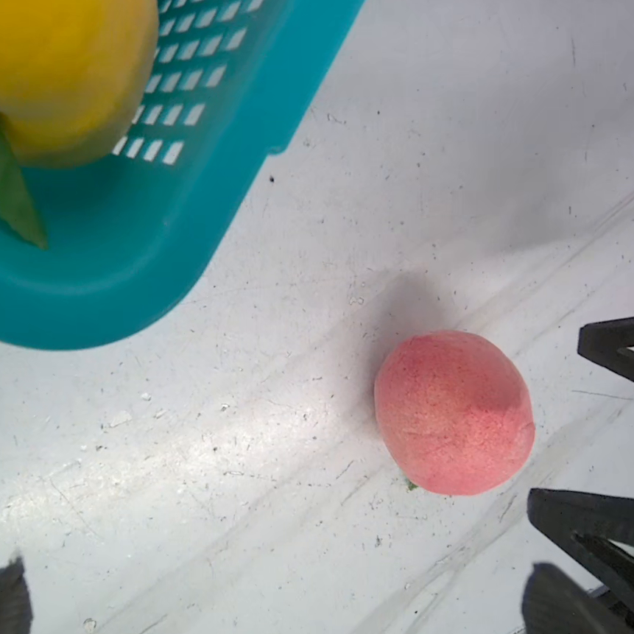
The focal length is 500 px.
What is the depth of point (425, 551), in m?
0.31
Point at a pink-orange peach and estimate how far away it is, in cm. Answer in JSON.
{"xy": [449, 387], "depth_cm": 22.2}
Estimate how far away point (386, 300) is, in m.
0.27
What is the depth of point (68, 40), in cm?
10.2
